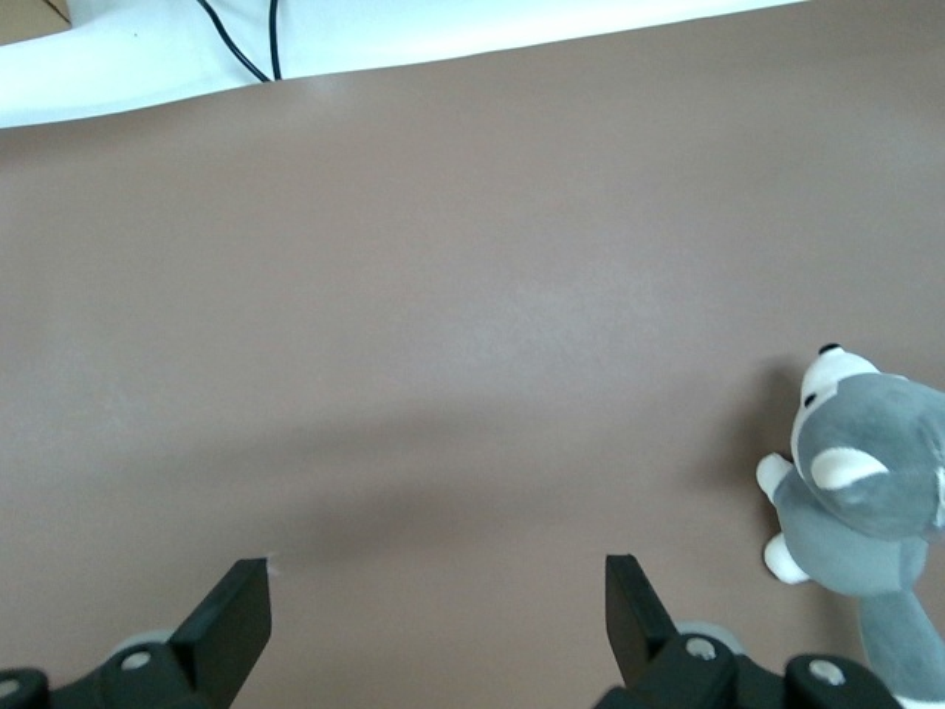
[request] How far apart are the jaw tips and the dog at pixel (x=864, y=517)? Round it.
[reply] about 35 cm
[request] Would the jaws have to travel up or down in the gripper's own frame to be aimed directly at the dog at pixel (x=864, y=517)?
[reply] down
